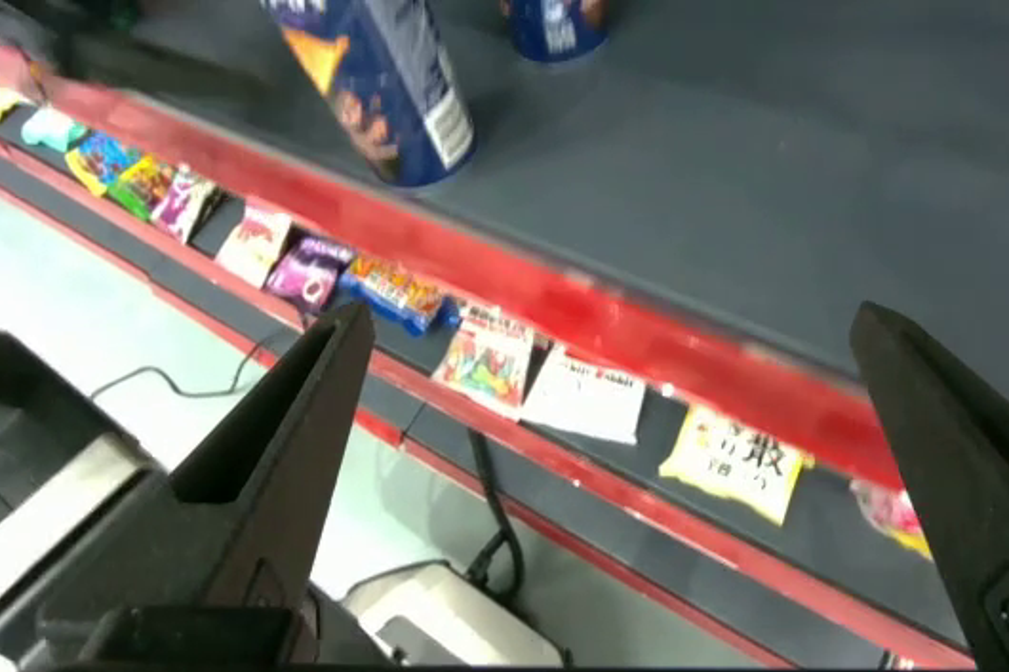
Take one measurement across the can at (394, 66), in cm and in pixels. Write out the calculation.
Real span ≈ 5.9 cm
Edges: (329, 104), (440, 40)
Span in pixels = sqrt((440 - 329)^2 + (104 - 40)^2) = 128 px
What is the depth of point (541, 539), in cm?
113.9
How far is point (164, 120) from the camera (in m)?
0.438
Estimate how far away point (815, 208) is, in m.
0.293
